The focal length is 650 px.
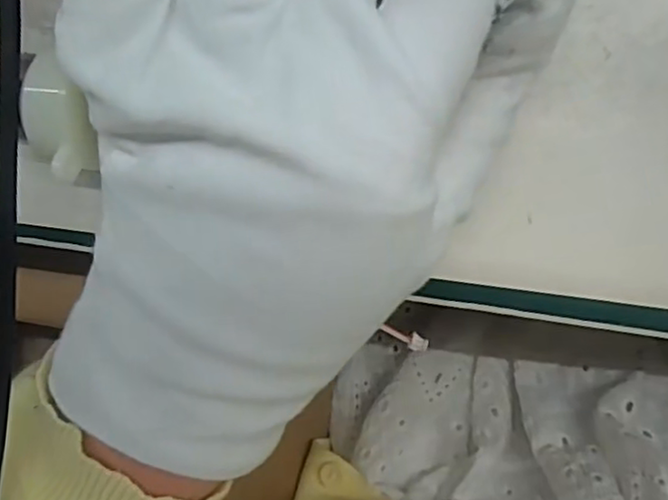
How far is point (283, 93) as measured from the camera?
12.5 centimetres

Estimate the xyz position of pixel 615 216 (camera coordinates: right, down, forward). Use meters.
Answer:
(0.080, -0.011, 0.198)

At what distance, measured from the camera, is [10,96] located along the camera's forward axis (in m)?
0.143

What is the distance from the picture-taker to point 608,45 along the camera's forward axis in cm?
19.0

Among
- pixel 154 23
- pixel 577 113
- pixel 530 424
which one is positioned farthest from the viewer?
pixel 530 424

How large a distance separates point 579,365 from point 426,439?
81 millimetres

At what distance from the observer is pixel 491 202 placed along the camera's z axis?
190 mm

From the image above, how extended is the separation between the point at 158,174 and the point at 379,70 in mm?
52

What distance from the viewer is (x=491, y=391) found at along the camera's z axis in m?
0.337

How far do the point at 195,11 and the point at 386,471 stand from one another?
25.5cm

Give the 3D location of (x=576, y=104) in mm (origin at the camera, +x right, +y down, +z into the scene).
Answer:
(69, -43, 191)

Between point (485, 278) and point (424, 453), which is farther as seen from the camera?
point (424, 453)

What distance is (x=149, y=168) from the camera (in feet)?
0.452

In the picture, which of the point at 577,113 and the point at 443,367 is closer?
the point at 577,113

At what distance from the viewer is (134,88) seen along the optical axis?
124 mm

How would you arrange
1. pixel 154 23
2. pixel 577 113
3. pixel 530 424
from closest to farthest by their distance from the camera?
pixel 154 23 < pixel 577 113 < pixel 530 424

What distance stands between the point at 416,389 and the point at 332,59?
240 millimetres

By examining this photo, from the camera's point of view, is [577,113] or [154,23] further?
[577,113]

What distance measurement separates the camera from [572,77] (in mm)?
189

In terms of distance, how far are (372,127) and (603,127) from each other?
0.315 feet

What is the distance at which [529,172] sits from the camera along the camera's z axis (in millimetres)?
192

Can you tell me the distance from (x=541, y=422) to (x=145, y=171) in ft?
0.801

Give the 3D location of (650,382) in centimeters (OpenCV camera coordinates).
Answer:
(14.0, 5.7, 31.6)
